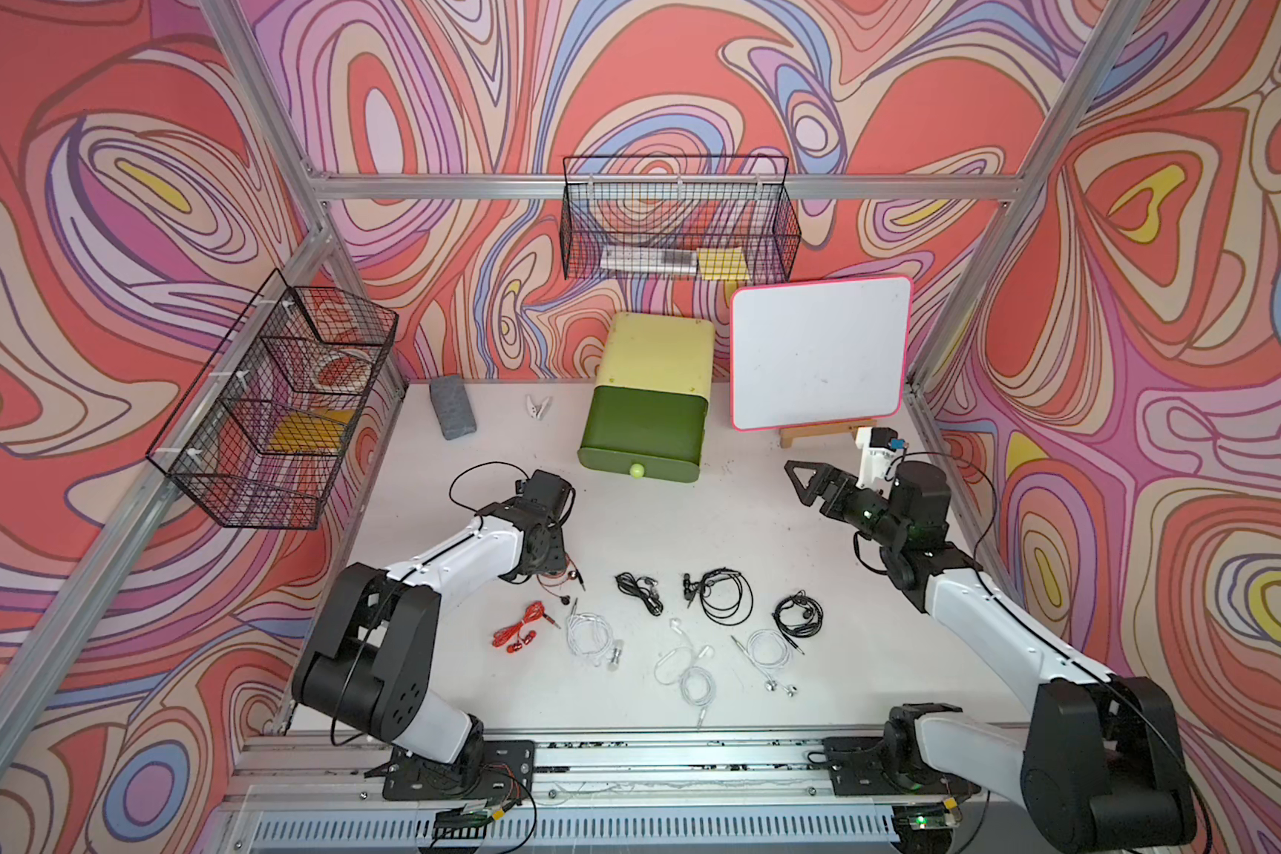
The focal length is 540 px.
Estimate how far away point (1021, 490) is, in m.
0.938
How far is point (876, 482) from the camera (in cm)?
75.9
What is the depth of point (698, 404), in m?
0.910
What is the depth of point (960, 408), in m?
1.118
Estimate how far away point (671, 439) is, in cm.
91.8
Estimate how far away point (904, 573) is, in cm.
63.7
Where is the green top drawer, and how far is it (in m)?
(647, 432), 0.940 m
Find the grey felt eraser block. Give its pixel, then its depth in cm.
(449, 395), 116.6 cm
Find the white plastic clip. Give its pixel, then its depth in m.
(533, 412), 1.142 m
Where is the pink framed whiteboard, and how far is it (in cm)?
(813, 352), 102.7 cm
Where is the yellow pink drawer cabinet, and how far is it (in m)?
(646, 351), 0.973 m
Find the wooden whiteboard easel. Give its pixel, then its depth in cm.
(786, 435), 107.6 cm
